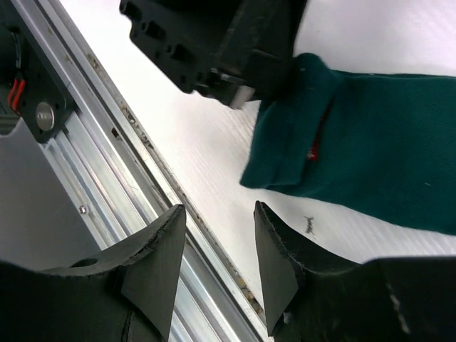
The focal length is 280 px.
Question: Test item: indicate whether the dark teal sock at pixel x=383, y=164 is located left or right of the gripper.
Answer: right

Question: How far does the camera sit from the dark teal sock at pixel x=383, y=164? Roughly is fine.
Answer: 16 cm

